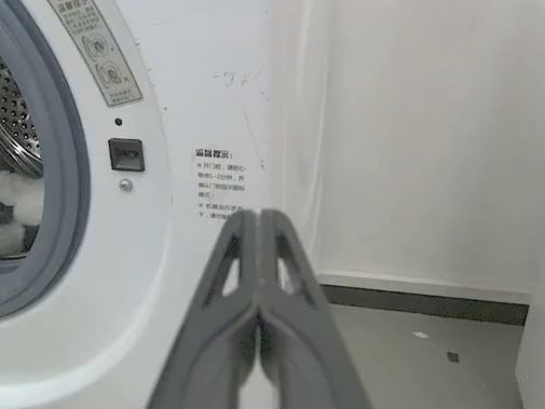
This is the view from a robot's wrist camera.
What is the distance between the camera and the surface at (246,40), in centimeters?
I'd estimate 28 centimeters.
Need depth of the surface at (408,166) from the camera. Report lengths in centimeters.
85 centimeters or so.
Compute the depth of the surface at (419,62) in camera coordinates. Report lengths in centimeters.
Its depth is about 78 centimeters.
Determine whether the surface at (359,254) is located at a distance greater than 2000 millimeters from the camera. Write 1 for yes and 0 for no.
0
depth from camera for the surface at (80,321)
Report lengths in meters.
The depth is 0.42 meters.
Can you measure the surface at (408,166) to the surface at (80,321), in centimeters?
I get 58 centimeters.
